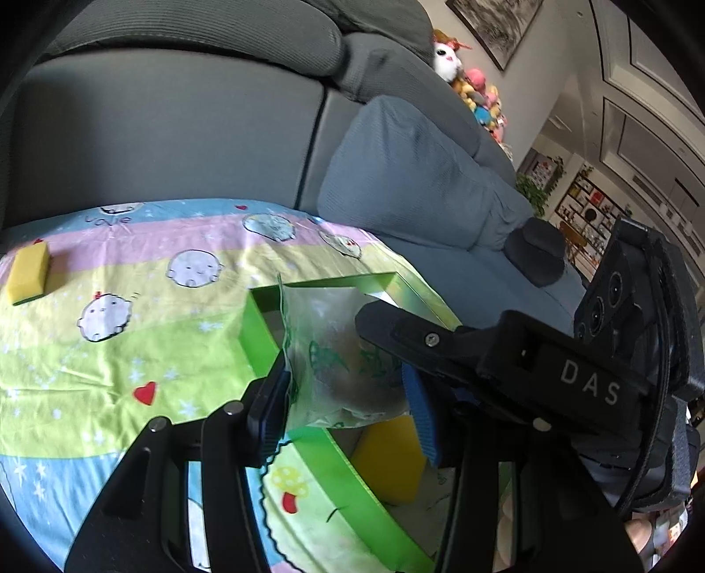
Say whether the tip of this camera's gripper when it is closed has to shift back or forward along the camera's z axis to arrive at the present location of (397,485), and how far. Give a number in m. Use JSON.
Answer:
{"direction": "forward", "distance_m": 0.050}

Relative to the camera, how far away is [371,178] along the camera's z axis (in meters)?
0.538

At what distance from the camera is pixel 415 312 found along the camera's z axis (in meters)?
0.332

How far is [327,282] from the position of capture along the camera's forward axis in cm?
27.6

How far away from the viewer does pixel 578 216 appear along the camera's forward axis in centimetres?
309.8

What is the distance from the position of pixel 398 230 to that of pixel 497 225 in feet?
2.296

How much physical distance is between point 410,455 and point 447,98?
0.937m

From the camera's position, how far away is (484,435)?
0.210 feet

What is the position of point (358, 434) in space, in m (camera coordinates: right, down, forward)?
(0.004, 0.135, 0.224)

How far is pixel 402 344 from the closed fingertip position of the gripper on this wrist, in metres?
0.041

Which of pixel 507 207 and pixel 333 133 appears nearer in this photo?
pixel 333 133

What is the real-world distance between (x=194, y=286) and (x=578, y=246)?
11.352ft

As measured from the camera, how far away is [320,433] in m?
0.158

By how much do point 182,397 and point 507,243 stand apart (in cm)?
147.4

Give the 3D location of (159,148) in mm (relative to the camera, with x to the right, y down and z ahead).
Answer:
(-370, -267, 364)

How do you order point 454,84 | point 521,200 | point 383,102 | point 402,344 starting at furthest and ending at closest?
point 521,200 → point 454,84 → point 383,102 → point 402,344

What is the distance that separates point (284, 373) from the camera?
0.101m

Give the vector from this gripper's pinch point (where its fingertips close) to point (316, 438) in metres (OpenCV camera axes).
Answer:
(-0.025, 0.067, 0.032)

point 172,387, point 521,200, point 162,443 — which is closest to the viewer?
point 162,443

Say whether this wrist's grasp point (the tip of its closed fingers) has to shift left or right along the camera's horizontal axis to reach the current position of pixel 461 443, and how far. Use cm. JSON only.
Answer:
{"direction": "right", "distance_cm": 3.2}

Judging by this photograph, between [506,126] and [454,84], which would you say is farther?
[506,126]

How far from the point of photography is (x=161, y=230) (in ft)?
1.121

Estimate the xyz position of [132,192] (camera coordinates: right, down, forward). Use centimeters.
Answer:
(-42.7, -18.4, 36.6)

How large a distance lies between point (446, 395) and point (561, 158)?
4.982 meters

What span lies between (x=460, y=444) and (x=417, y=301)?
26.6cm

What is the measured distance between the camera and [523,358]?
55 mm

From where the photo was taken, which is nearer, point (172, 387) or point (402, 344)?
point (402, 344)
